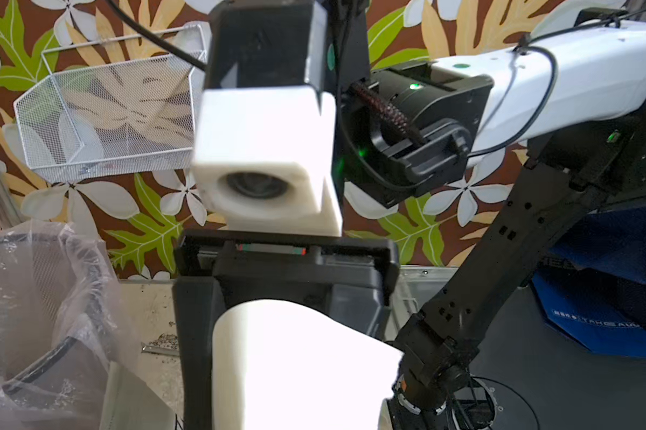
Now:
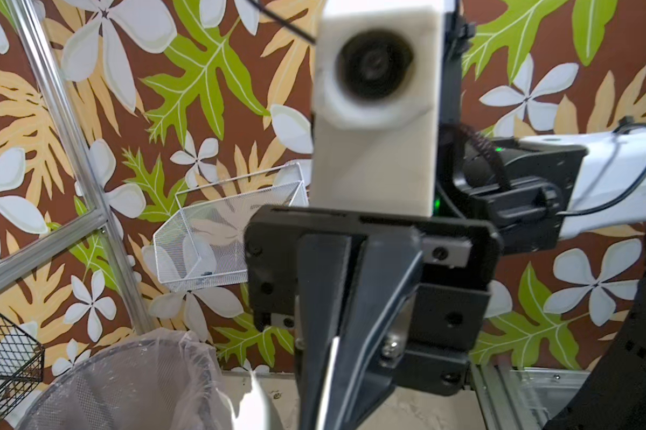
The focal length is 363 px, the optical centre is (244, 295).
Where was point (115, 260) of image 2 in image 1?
out of view
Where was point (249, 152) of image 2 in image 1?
[139, 1]
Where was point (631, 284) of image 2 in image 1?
[492, 188]
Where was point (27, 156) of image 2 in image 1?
out of view
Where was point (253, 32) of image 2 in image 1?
out of view
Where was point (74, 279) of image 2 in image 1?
out of view
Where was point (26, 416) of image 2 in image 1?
out of view
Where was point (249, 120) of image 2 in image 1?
out of view
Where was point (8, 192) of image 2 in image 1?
out of view
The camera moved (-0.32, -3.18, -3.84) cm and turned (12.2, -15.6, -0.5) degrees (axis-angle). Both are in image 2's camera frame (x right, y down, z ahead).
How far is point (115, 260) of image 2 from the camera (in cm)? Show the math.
Same point in image 1: out of view, so can't triangulate
Depth by eye ≈ 84.1 cm
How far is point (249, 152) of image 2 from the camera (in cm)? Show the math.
Same point in image 1: (139, 1)
Lens distortion: small, but non-square pixels can throw off triangulation
Depth by eye ≈ 63.7 cm
